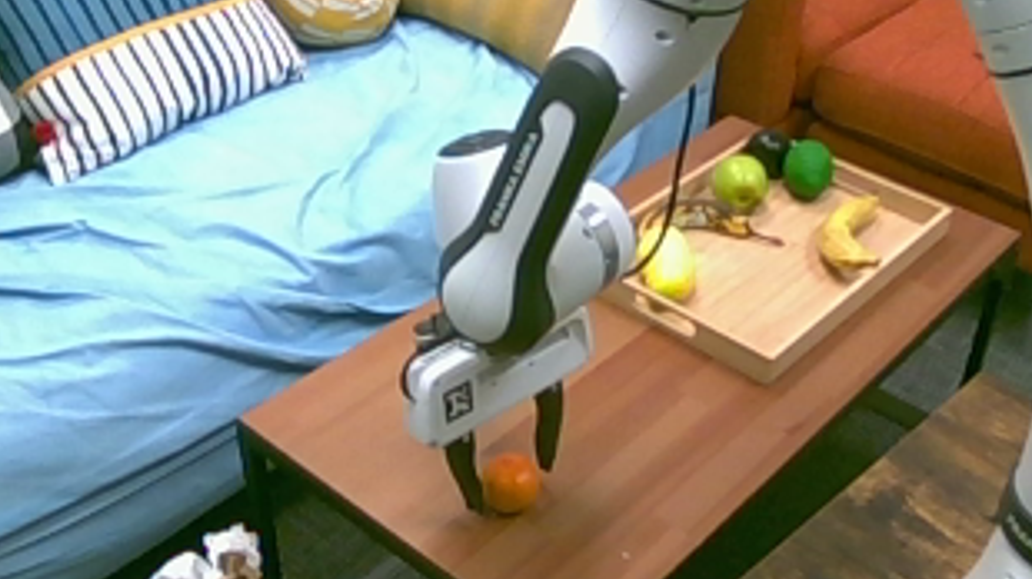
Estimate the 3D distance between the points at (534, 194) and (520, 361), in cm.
27.8
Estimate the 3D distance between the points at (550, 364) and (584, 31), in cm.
39.0
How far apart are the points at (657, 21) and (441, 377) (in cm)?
38.2
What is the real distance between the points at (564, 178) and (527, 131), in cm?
4.3
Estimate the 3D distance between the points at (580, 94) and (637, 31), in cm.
5.7
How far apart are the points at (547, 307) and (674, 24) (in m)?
0.23
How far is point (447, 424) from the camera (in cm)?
114.6
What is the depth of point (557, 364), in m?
1.22
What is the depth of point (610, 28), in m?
0.91
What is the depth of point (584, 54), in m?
0.91
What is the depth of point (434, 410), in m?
1.13
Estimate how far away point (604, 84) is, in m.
0.90
